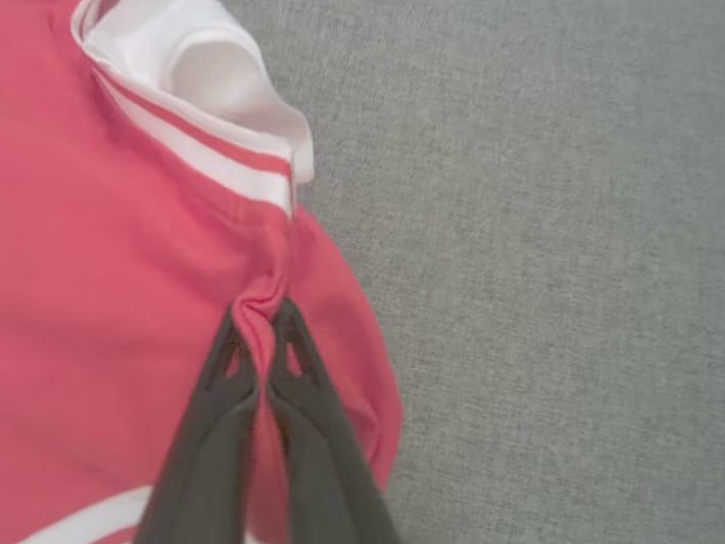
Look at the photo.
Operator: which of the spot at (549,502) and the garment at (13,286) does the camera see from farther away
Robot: The spot at (549,502)
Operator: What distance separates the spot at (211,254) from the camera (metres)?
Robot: 0.120 metres
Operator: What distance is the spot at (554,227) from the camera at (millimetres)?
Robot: 185 millimetres
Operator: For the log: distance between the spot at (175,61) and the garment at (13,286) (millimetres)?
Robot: 74 millimetres
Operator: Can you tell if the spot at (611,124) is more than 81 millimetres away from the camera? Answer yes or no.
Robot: Yes
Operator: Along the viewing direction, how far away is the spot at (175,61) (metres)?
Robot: 0.132 metres
